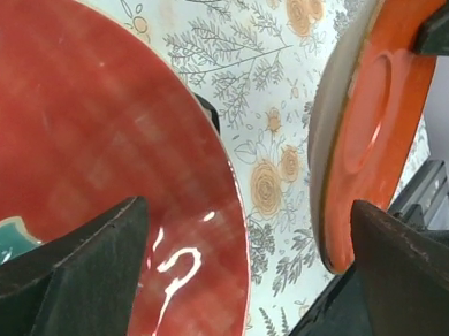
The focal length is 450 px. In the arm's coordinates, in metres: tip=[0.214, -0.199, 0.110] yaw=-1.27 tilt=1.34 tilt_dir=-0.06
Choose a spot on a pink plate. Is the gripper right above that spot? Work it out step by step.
Pink plate: at (81, 123)
Going straight down, the gripper lands at: (248, 208)
Offset right in the image ≈ -0.019 m
Offset up in the image ≈ 0.037 m
Image right, in the arm's axes = (cos(yaw), sin(yaw)) = (cos(-1.27), sin(-1.27)) = (0.296, -0.955)
Image up, in the arm's axes = (-sin(yaw), cos(yaw)) = (0.955, 0.296)
Move = offset right * image right + offset up * image up = -0.019 * (0.296, -0.955) + 0.037 * (0.955, 0.296) = (0.030, 0.029) m
New position = tip + move = (0.214, -0.199) + (0.030, 0.029) = (0.244, -0.170) m
Length of the move = sqrt(0.030^2 + 0.029^2) = 0.042 m
Lined up (within 0.02 m)? 0.042 >= 0.02, so no
